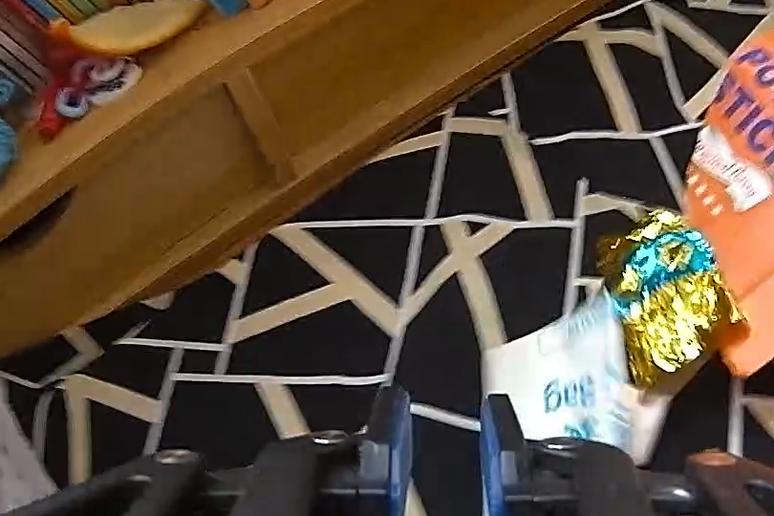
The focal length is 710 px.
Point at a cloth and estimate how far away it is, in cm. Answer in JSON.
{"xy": [355, 295], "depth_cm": 29.7}
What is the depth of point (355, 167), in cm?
35.2
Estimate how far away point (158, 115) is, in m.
0.276
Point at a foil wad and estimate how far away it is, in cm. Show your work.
Pixel: (672, 295)
Endpoints: (618, 316), (719, 271)
Size in the image = sqrt((719 - 618)^2 + (316 - 271)^2) = 111 px
Actual size: about 3.9 cm
Distance from the camera = focal length * actual size / size in the image = 710 * 3.9 / 111 = 24.9 cm
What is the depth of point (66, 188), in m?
0.268
